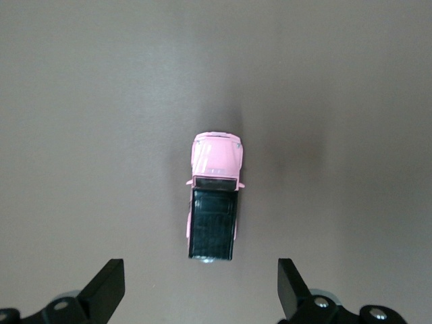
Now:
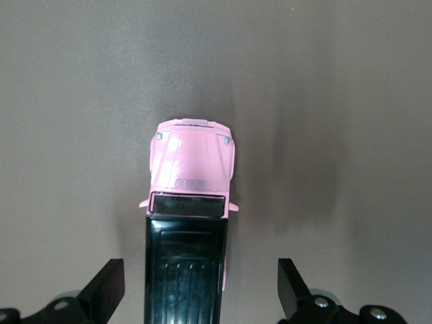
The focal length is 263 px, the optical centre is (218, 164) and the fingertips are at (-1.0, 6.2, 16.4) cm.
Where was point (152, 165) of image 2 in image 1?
[193, 159]
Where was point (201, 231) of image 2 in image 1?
[222, 197]
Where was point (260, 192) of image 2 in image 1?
[260, 179]
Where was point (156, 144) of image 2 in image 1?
[195, 147]
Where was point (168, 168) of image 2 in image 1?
[203, 161]
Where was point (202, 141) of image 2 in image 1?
[223, 146]
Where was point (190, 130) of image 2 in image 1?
[216, 139]
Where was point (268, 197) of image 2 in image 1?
[265, 182]
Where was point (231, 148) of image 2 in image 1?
[240, 150]
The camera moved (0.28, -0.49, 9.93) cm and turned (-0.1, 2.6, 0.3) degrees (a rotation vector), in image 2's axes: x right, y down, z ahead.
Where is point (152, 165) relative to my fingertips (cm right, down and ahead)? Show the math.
Same point in image 1: (193, 159)
Lens distortion: small
Without the rotation = (193, 159) rotated by (0.1, -2.6, -0.3) degrees = (181, 159)
Disparity in x = 181 - 152 = 29 px
Pixels from centre = 181 - 218 = -37 px
Depth = (focal length * move right - pixels from centre * move ahead) / disparity = (263 * 0.28 - (-37) * 9.93) / 29 = (73.64 - (-367.41)) / 29 = 441.05 / 29 = 15.2 cm
Right of the camera = (x - centre x) * depth / focal length = (152 - 218) * 15.2 / 263 = -3.8 cm
Down from the camera = (y - centre y) * depth / focal length = (165 - 164) * 15.2 / 263 = 0.1 cm
Offset = (right, down, depth) - fingertips = (-3.8, 0.1, 15.2) - (-1.0, 6.2, 16.4) = (-2.8, -6.1, -1.2) cm
Between the fingers? no
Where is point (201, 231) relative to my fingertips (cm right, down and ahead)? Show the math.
Same point in image 1: (222, 197)
Lens distortion: small
Without the rotation = (222, 197) rotated by (0.1, -2.6, -0.3) degrees = (210, 197)
Disparity in y = 197 - 231 = -34 px
Pixels from centre = 197 - 164 = 33 px
Depth = (focal length * move down - pixels from centre * move ahead) / disparity = (263 * (-0.49) - 33 * 9.93) / (-34) = (-128.87 - 327.69) / (-34) = -456.56 / (-34) = 13.4 cm
Right of the camera = (x - centre x) * depth / focal length = (201 - 218) * 13.4 / 263 = -0.9 cm
Down from the camera = (y - centre y) * depth / focal length = (231 - 164) * 13.4 / 263 = 3.4 cm
Offset = (right, down, depth) - fingertips = (-0.9, 3.4, 13.4) - (-1.0, 6.2, 16.4) = (0.1, -2.8, -3.0) cm
Between the fingers? no
